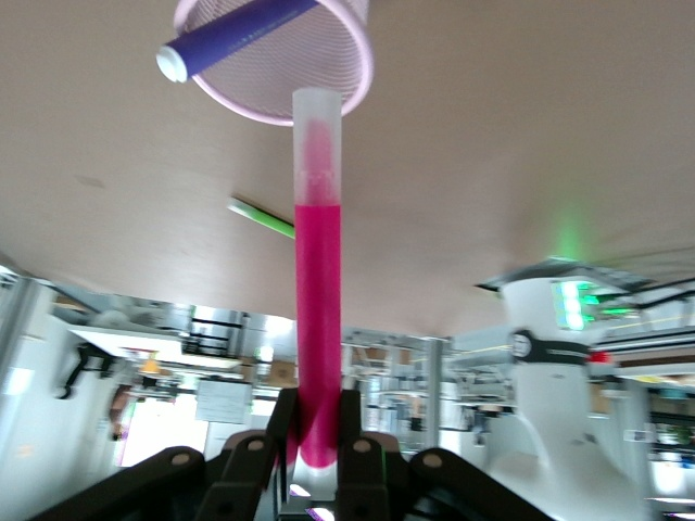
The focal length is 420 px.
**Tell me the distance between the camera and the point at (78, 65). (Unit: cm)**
Around 33.8 cm

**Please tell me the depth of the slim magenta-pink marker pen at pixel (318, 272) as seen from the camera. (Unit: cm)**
Around 13.4 cm

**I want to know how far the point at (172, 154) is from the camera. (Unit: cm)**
Around 45.4 cm

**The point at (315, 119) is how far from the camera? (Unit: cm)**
Around 12.4 cm

